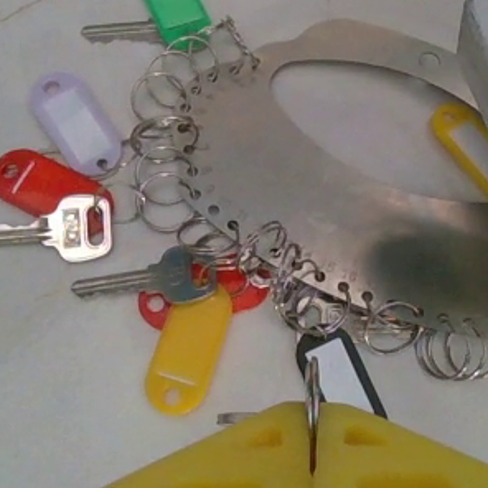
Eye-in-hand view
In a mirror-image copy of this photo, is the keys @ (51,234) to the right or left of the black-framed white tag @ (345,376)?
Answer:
right
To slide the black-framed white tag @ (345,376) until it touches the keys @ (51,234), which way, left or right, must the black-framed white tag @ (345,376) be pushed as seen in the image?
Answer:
left
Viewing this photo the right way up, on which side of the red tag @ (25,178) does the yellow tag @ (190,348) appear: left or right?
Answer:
right
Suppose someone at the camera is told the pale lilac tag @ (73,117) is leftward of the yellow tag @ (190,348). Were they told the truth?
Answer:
yes
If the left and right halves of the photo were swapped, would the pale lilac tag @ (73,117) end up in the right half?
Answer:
yes
